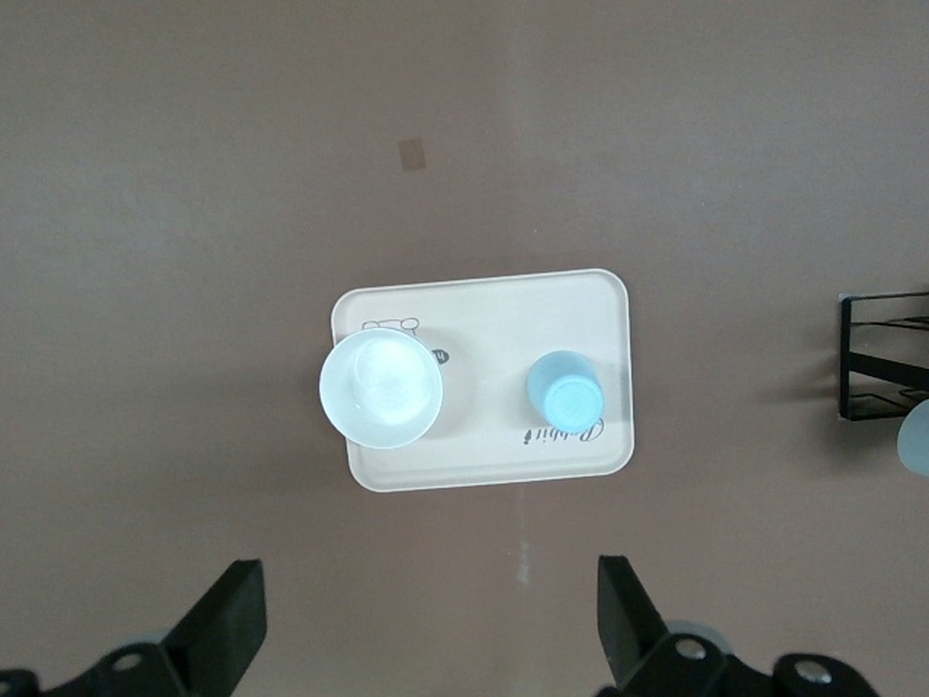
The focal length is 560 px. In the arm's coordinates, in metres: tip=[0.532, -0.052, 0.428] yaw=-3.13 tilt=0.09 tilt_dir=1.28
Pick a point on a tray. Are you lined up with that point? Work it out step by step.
Tray: pixel (485, 327)
Where the gripper would land: (471, 341)
Error right in the image ≈ 0.015 m
Error up in the image ≈ 0.014 m
Image right, in the arm's axes = (cos(yaw), sin(yaw)) = (cos(-3.13), sin(-3.13)) = (-1.000, -0.012)
Image up, in the arm's axes = (-sin(yaw), cos(yaw)) = (0.012, -1.000)
Move = error right × image right + error up × image up = 0.015 × (-1.000, -0.012) + 0.014 × (0.012, -1.000) = (-0.015, -0.014) m
Target = tip + move = (0.532, -0.052) + (-0.015, -0.014) = (0.517, -0.066) m
Distance to move = √((-0.015)² + (-0.014)²) = 0.021 m
Lined up (within 0.02 m)? 0.021 ≥ 0.02, so no
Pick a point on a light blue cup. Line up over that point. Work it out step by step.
Light blue cup: pixel (562, 385)
Where the gripper would land: (471, 341)
Error right in the image ≈ 0.084 m
Error up in the image ≈ -0.028 m
Image right, in the arm's axes = (cos(yaw), sin(yaw)) = (cos(-3.13), sin(-3.13)) = (-1.000, -0.012)
Image up, in the arm's axes = (-sin(yaw), cos(yaw)) = (0.012, -1.000)
Move = error right × image right + error up × image up = 0.084 × (-1.000, -0.012) + (-0.028) × (0.012, -1.000) = (-0.084, 0.027) m
Target = tip + move = (0.532, -0.052) + (-0.084, 0.027) = (0.448, -0.025) m
Distance to move = √((-0.084)² + 0.027²) = 0.088 m
Already lined up (within 0.02 m)? 0.088 ≥ 0.02, so no
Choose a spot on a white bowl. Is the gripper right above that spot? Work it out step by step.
White bowl: pixel (382, 378)
Where the gripper would land: (471, 341)
Error right in the image ≈ -0.091 m
Error up in the image ≈ -0.035 m
Image right, in the arm's axes = (cos(yaw), sin(yaw)) = (cos(-3.13), sin(-3.13)) = (-1.000, -0.012)
Image up, in the arm's axes = (-sin(yaw), cos(yaw)) = (0.012, -1.000)
Move = error right × image right + error up × image up = -0.091 × (-1.000, -0.012) + (-0.035) × (0.012, -1.000) = (0.091, 0.036) m
Target = tip + move = (0.532, -0.052) + (0.091, 0.036) = (0.623, -0.016) m
Distance to move = √(0.091² + 0.036²) = 0.098 m
Lined up (within 0.02 m)? 0.098 ≥ 0.02, so no
